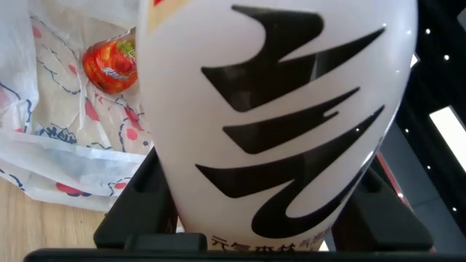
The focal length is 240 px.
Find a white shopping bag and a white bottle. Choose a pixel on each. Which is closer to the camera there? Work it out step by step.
White shopping bag: pixel (76, 143), depth ≈ 23.3 cm
White bottle: pixel (274, 76), depth ≈ 4.8 cm
Comparison: 4.8 < 23.3
Answer: white bottle
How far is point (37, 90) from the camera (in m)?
0.214
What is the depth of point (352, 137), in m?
0.058
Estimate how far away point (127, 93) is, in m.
0.346
